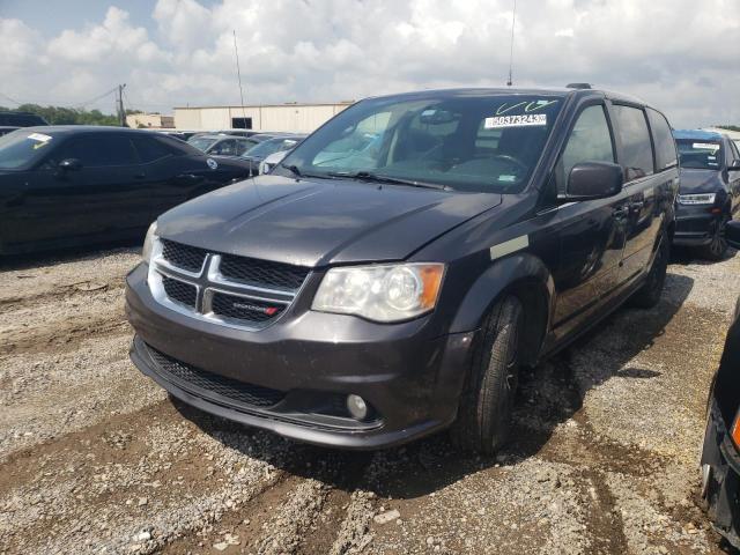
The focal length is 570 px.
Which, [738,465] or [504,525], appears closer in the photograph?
[738,465]

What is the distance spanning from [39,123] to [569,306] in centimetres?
1451

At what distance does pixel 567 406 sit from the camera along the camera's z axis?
334 centimetres

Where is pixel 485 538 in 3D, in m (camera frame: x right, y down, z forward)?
(0.45, 1.01, 2.23)

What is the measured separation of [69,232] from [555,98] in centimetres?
540

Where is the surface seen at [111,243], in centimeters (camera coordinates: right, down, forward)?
(-320, -42, 712)

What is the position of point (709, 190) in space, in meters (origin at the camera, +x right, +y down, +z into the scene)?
(4.33, -1.11, 7.34)

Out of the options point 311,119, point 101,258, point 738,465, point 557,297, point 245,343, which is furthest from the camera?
point 311,119

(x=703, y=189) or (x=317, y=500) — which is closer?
(x=317, y=500)

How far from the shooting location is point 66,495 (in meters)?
2.41

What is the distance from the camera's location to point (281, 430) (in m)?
2.29

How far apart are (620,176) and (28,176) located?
19.0 ft

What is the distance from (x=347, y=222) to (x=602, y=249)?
1.85 m

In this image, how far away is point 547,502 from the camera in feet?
8.04

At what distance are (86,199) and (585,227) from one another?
5.50 meters

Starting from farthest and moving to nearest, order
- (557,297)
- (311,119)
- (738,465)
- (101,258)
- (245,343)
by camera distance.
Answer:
1. (311,119)
2. (101,258)
3. (557,297)
4. (245,343)
5. (738,465)

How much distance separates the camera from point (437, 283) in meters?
2.23

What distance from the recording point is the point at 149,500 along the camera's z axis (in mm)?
2395

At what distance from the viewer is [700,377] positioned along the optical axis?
3.83 meters

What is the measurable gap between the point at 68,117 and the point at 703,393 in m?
74.1

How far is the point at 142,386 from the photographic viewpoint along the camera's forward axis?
339cm

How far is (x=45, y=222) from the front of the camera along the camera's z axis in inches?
243
